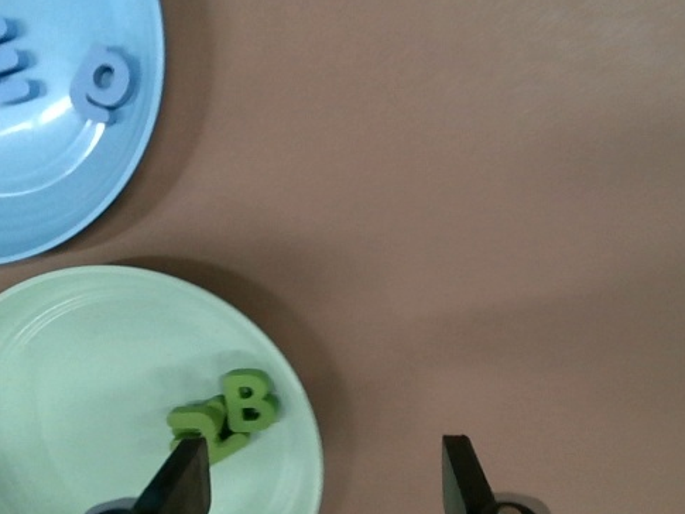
**Question:** What is the depth value of the spot at pixel (259, 64) (cm)?
**Answer:** 25.8 cm

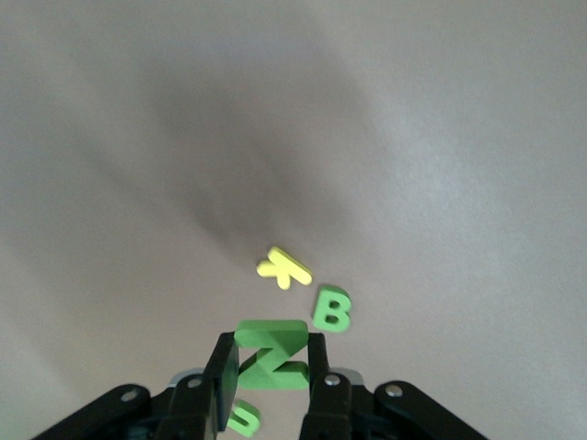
**Question:** What is the depth value of the spot at pixel (480, 413) (cm)?
**Answer:** 26.2 cm

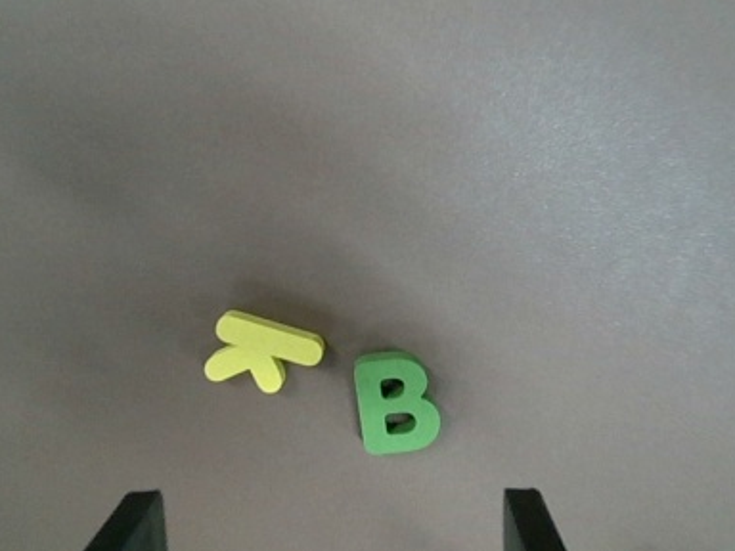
**Question:** What is the depth value of the spot at pixel (41, 479) (cm)?
**Answer:** 24.9 cm

